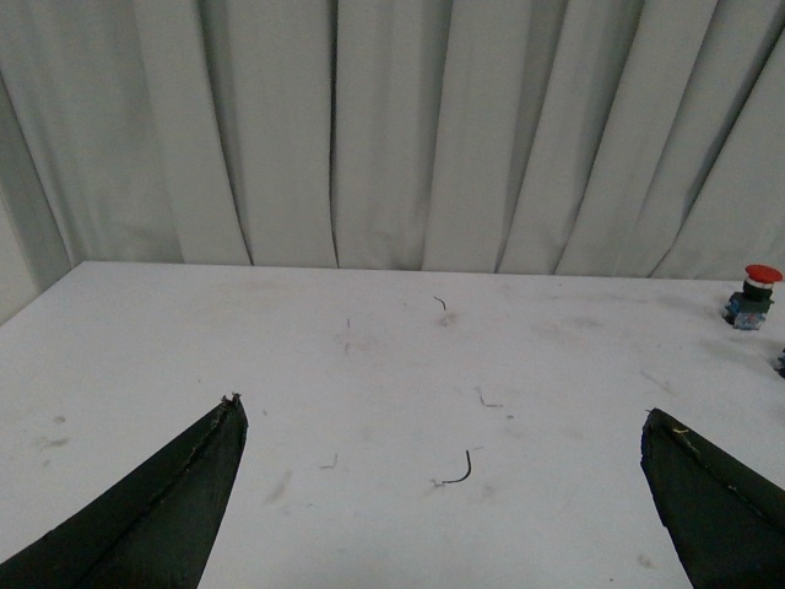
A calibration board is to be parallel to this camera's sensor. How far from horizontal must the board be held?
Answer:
approx. 60°
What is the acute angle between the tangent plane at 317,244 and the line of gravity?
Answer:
approx. 10°
